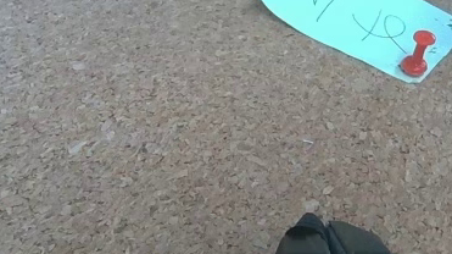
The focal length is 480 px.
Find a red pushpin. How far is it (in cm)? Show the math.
Position in the image: (419, 55)
Opposite edges: (409, 74), (430, 31)
Apparent size = √((430 − 409)² + (74 − 31)²) = 48 px
Actual size ≈ 1.4 cm
Distance from the camera = focal length × actual size / apparent size = 480 × 1.4 / 48 = 14.0 cm
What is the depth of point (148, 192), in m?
0.114
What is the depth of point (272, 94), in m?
0.142
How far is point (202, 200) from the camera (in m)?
0.113
